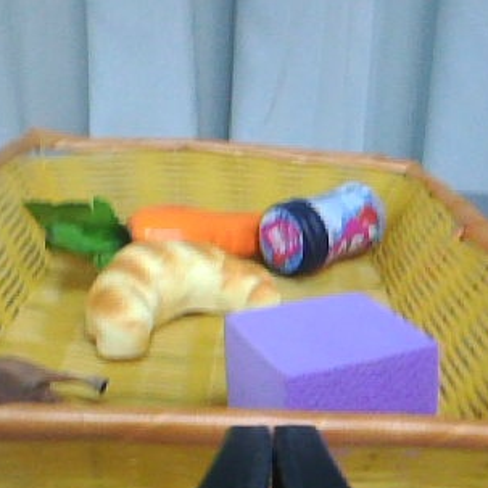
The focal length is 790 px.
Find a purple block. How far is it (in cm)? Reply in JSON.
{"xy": [332, 353], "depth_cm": 26.9}
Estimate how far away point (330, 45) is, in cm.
69.7
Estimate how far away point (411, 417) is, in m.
0.220
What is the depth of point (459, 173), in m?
0.747
